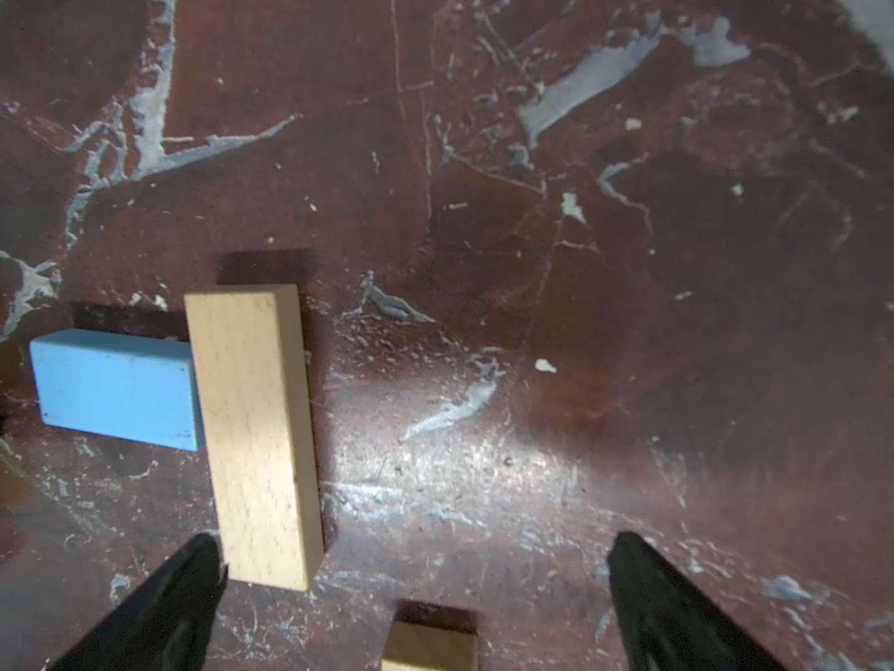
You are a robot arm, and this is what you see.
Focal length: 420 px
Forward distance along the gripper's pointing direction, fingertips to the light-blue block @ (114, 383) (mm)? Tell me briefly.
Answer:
That'd be 46 mm.
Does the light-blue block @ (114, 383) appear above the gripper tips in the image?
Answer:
Yes.
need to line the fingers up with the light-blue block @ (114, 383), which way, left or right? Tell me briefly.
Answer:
Left.
